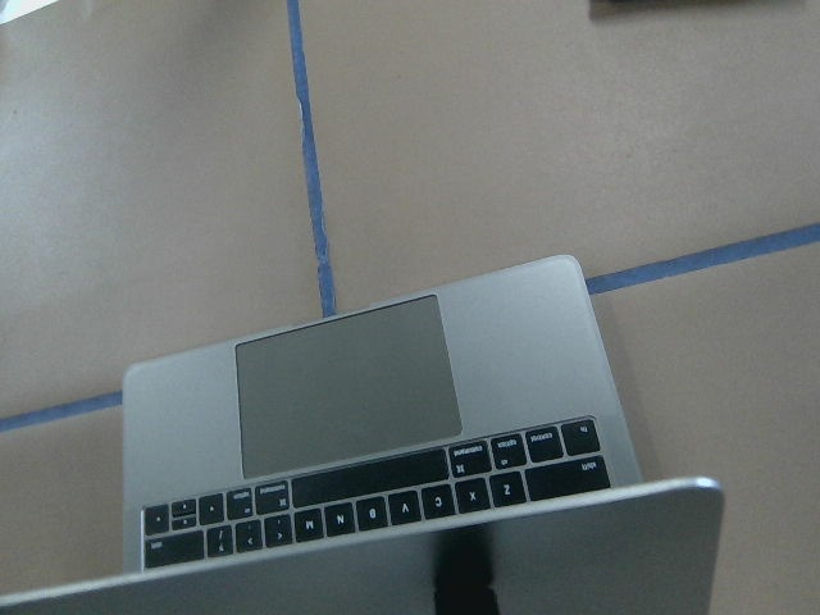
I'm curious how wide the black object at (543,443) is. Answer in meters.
Best guess: 0.017 metres.
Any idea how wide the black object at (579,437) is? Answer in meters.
My estimate is 0.016 metres.
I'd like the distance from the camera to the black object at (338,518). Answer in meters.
About 0.331 metres from the camera.
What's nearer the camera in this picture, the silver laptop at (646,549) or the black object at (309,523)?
That's the silver laptop.
